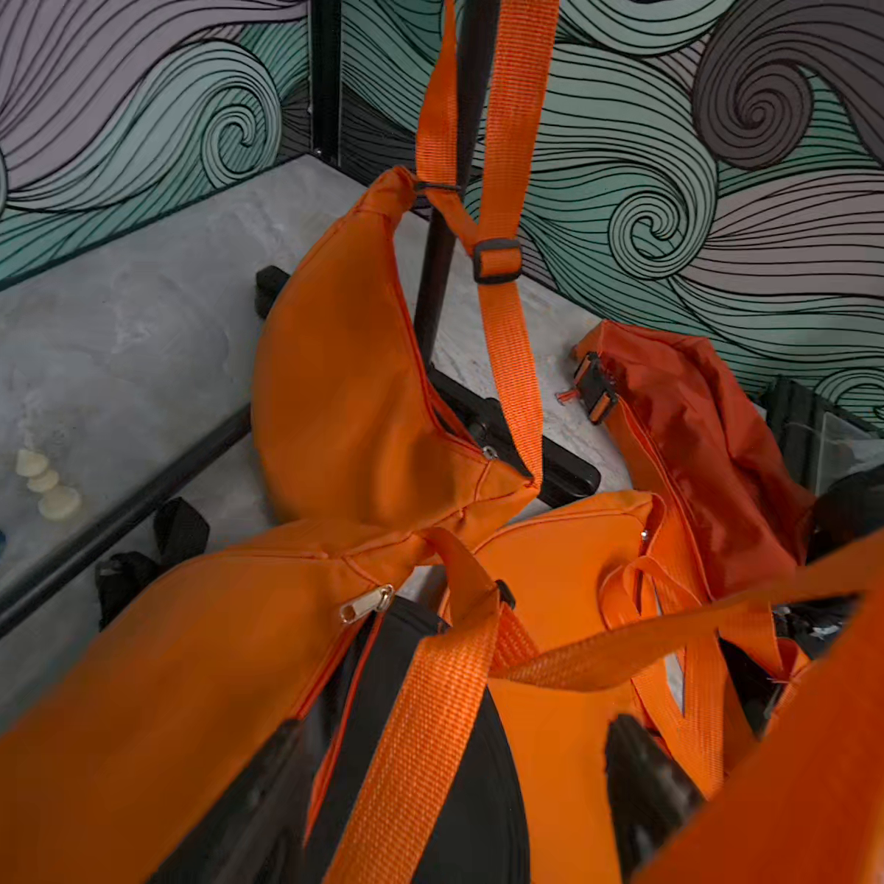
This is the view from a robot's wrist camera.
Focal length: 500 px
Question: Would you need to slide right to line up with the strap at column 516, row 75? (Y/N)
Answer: Y

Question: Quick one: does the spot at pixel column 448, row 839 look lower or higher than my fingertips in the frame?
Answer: The spot at pixel column 448, row 839 is lower in the frame.

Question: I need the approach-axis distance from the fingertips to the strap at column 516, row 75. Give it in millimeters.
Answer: Looking down the gripper's axis, the fingertips are behind the strap at column 516, row 75 by 196 millimeters.

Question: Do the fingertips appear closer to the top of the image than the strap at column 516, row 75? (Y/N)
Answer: N.

